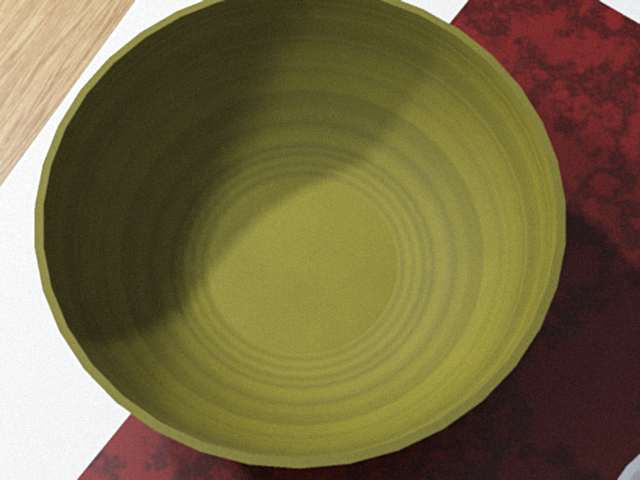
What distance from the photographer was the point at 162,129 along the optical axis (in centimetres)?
43.5

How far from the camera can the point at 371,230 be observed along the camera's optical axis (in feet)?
1.44

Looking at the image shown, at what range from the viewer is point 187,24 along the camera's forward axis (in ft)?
1.38

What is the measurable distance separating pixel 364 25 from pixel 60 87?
2.686ft

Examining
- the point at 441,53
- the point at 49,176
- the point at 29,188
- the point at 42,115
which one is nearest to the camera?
the point at 49,176

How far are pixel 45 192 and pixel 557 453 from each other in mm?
198

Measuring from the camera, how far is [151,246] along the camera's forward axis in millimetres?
430

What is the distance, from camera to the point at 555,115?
0.46 meters

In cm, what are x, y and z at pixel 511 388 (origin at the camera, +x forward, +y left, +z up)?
(42.0, -6.9, -5.3)

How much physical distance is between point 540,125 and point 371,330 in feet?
0.31

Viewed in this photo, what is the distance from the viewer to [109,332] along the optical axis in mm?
398

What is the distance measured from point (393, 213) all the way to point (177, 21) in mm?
107

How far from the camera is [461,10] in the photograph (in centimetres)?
48.3

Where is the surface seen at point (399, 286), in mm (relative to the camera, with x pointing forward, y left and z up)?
(431, -29, -17)

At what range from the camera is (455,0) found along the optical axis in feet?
1.59

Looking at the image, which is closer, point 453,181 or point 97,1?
point 453,181

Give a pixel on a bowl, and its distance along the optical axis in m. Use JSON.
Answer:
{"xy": [299, 227], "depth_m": 0.441}

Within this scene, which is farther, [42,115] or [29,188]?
[42,115]
